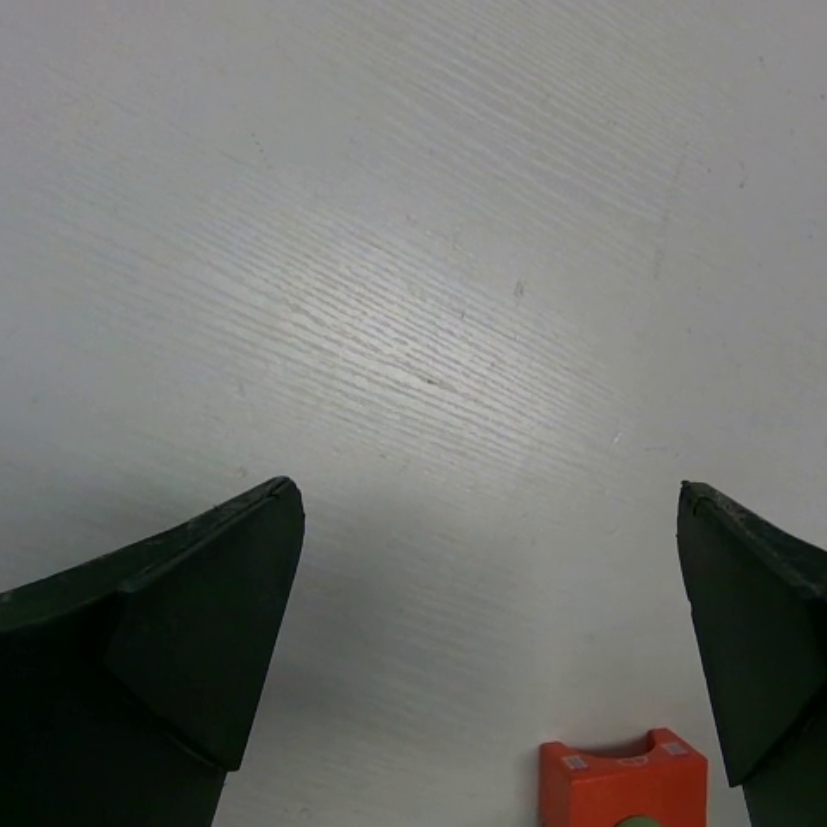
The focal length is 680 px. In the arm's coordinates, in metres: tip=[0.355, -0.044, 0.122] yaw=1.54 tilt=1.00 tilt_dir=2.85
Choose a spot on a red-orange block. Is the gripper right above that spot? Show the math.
Red-orange block: at (586, 791)
Where the gripper would land: (391, 482)
Offset right in the picture ≈ 0.066 m
Offset up in the picture ≈ -0.111 m
Picture right, in the arm's axes = (cos(yaw), sin(yaw)) = (cos(1.54), sin(1.54)) = (0.031, 1.000)
Picture up, in the arm's axes = (-sin(yaw), cos(yaw)) = (-1.000, 0.031)
Move = offset right · picture right + offset up · picture up = 0.066 · (0.031, 1.000) + (-0.111) · (-1.000, 0.031) = (0.113, 0.063) m
New position = tip + move = (0.355, -0.044) + (0.113, 0.063) = (0.468, 0.019) m
Length of the move = √(0.113² + 0.063²) = 0.129 m
Lined up (within 0.02 m)? 0.129 ≥ 0.02, so no
